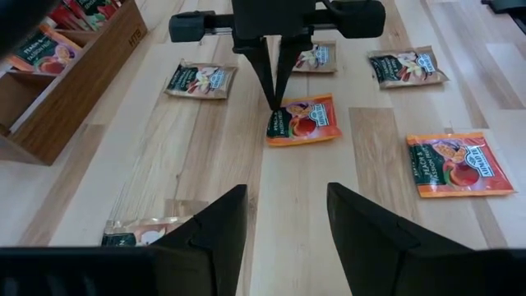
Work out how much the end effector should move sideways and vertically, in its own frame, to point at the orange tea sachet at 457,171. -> Go 158 mm right and 41 mm down.
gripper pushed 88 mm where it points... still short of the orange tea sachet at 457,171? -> Yes.
